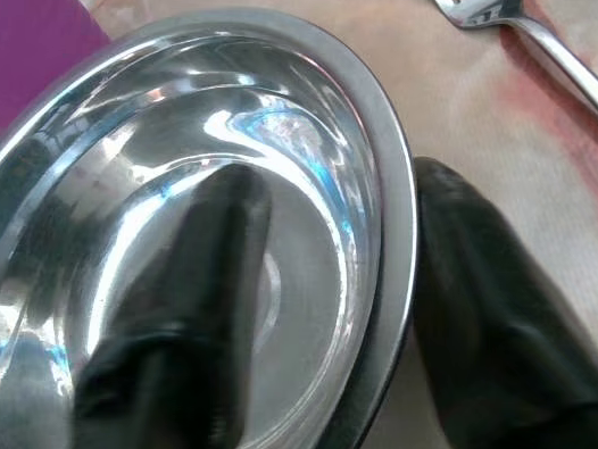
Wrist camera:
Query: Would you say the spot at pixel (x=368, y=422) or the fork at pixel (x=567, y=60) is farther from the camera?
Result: The fork at pixel (x=567, y=60)
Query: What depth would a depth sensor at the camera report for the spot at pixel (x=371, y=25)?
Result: ~15.9cm
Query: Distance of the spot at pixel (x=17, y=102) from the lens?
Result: ~15.8cm
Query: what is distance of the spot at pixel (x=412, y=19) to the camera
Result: ~15.2cm
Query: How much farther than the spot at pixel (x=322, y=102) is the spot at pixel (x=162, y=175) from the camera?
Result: ~4.6cm
